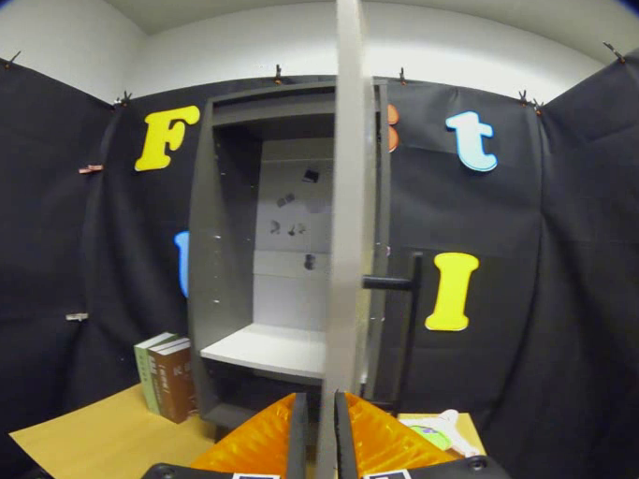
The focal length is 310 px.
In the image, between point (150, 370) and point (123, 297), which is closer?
point (150, 370)

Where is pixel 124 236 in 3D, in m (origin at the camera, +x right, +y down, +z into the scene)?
(-0.533, -0.021, 0.723)

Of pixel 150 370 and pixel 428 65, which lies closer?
pixel 150 370

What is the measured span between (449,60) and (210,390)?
0.963m

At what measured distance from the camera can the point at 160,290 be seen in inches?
28.70

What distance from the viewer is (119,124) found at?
30.06 inches

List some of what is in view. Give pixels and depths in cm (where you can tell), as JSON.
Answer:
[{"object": "open grey cabinet", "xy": [236, 241]}, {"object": "wooden table", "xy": [105, 447], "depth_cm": 23.4}, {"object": "tall grey cabinet door", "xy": [350, 195]}]

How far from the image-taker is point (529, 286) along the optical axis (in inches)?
23.67

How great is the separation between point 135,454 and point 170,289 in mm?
535

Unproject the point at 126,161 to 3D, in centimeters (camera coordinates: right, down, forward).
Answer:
(-56.6, -27.8, 75.5)

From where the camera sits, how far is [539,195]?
1.953 feet

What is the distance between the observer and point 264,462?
2.77 inches

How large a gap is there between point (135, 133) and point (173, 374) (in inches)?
31.32

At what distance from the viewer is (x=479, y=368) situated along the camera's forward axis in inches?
24.29

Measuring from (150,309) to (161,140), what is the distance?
53.4 centimetres

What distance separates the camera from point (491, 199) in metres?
0.611

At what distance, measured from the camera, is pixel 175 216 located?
2.390 ft
